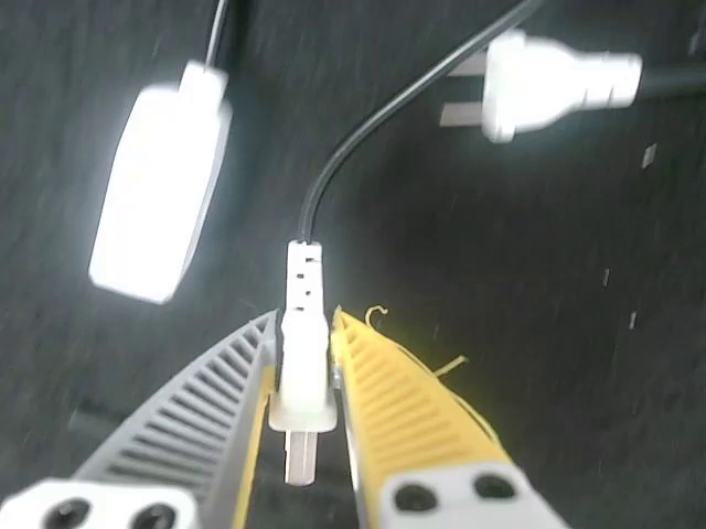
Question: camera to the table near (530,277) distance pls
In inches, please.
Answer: 6.0 inches.

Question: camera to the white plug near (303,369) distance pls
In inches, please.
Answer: 4.6 inches.

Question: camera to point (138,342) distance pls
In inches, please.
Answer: 6.3 inches.

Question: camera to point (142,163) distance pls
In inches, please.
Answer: 4.2 inches.

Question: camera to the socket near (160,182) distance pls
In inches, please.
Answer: 4.2 inches.

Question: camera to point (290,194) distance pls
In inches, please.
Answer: 5.4 inches.

